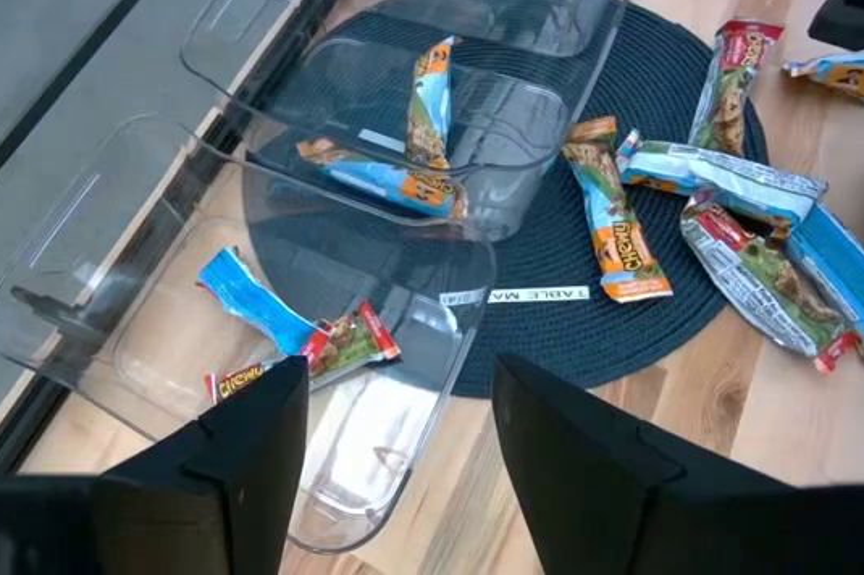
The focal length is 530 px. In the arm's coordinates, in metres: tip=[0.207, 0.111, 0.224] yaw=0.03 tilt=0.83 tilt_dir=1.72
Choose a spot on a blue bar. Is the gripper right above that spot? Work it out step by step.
Blue bar: at (246, 296)
Where the gripper would land: (428, 495)
Error right in the picture ~ -0.112 m
Error up in the picture ~ 0.124 m
Picture right, in the arm's axes = (cos(yaw), sin(yaw)) = (cos(0.03), sin(0.03)) = (1.000, 0.030)
Picture up, in the arm's axes = (-sin(yaw), cos(yaw)) = (-0.030, 1.000)
Move = error right * picture right + error up * picture up = -0.112 * (1.000, 0.030) + 0.124 * (-0.030, 1.000) = (-0.116, 0.121) m
Goal = tip + move = (0.207, 0.111) + (-0.116, 0.121) = (0.091, 0.232) m
Distance to move = sqrt((-0.116)**2 + 0.121**2) = 0.168 m
Lined up (within 0.02 m)? 0.168 >= 0.02, so no
